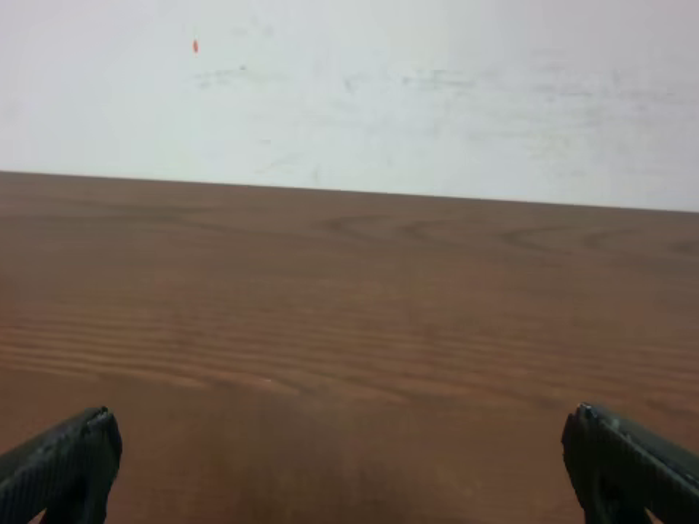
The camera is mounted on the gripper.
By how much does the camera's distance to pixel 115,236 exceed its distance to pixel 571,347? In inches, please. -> 4.6 inches
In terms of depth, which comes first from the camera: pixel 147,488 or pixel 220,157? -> pixel 147,488
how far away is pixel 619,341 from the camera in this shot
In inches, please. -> 15.2 inches
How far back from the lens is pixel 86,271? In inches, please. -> 17.1 inches
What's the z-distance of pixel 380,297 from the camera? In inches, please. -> 16.5 inches
